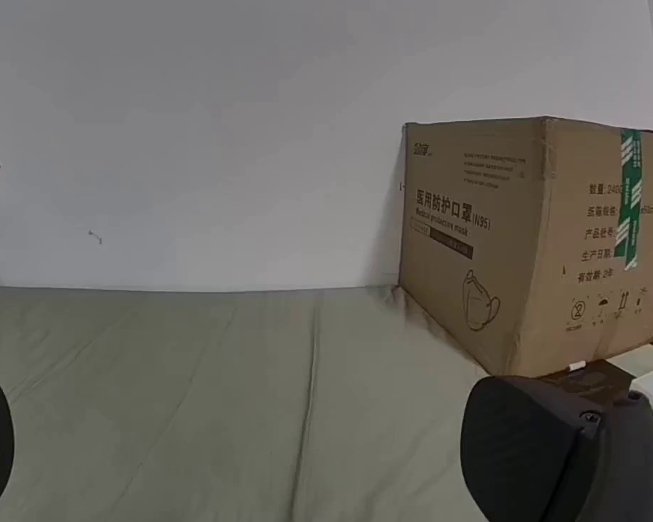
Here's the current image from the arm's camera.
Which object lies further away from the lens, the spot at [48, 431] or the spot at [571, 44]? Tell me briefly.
It would be the spot at [571, 44].
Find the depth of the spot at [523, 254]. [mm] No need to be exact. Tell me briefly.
The depth is 704 millimetres.
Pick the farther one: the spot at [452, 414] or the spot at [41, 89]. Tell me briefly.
The spot at [41, 89], it's more distant.
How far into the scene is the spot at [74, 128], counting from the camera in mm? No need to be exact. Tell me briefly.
It's about 929 millimetres away.
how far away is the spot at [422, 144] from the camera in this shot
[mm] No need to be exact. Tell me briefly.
1078 millimetres, roughly.
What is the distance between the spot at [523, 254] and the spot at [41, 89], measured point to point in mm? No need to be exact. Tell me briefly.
Straight line: 1262 millimetres.
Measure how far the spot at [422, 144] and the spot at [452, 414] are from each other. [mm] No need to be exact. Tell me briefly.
About 714 millimetres.
